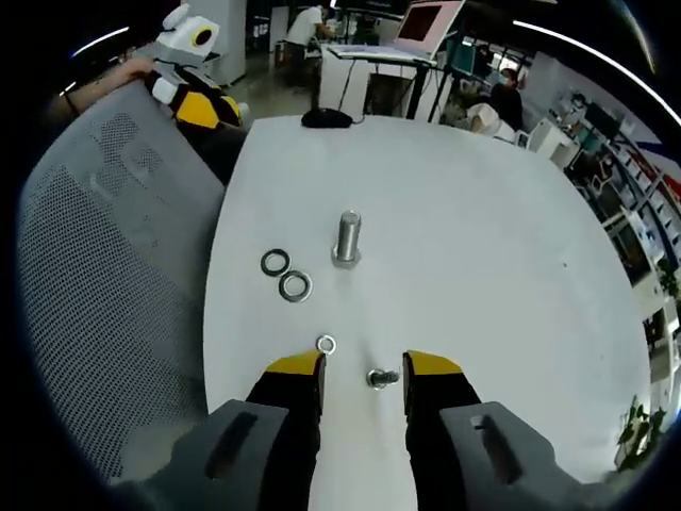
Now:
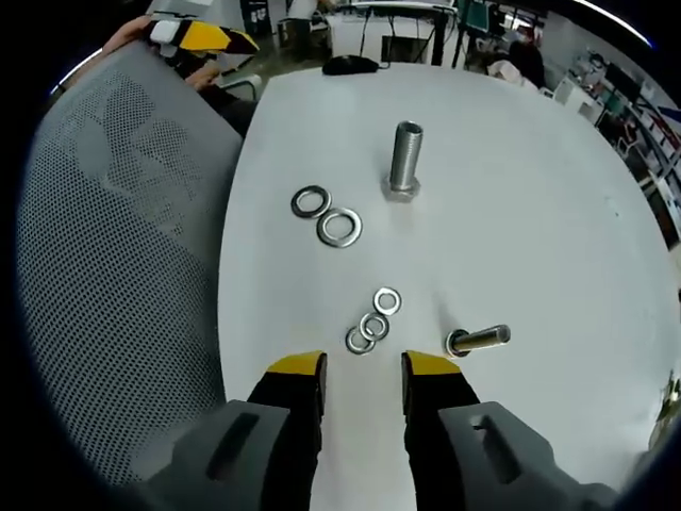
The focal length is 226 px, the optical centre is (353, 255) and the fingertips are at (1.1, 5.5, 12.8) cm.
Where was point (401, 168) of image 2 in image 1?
[345, 246]
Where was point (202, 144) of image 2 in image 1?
[189, 191]
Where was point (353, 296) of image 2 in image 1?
[302, 339]
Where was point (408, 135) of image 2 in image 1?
[348, 226]
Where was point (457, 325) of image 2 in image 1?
[377, 365]
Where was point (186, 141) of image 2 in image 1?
[176, 187]
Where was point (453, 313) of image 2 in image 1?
[376, 357]
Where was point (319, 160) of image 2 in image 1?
[286, 223]
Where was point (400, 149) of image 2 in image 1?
[344, 233]
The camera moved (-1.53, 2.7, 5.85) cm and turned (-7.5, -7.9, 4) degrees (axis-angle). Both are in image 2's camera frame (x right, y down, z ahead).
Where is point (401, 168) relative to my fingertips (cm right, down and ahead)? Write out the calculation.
Match in image 1: (345, 246)
Lens distortion: too large to triangulate
Depth: about 16.1 cm
Right of the camera: about 3.7 cm
Down from the camera: about -6.6 cm
From the fingertips = (right, down, depth) - fingertips = (3.7, -6.6, 16.1) - (1.1, 5.5, 12.8) = (2.6, -12.1, 3.3) cm
Would closing now pinch that exact spot? no
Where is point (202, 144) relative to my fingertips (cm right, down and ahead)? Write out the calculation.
Match in image 1: (189, 191)
Lens distortion: too large to triangulate
Depth: about 19.1 cm
Right of the camera: about -17.2 cm
Down from the camera: about -12.6 cm
From the fingertips = (right, down, depth) - fingertips = (-17.2, -12.6, 19.1) - (1.1, 5.5, 12.8) = (-18.3, -18.1, 6.3) cm
Would closing now pinch that exact spot? no
